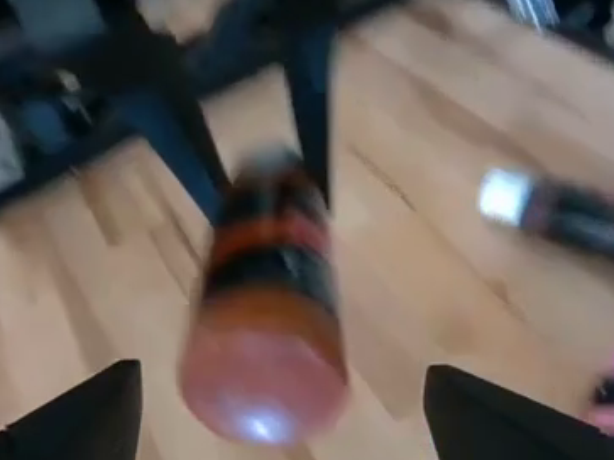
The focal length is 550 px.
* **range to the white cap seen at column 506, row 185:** 30.5 cm
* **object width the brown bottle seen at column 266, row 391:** 2.8 cm
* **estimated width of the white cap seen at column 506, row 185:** 2.6 cm
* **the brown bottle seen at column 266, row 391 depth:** 9.8 cm
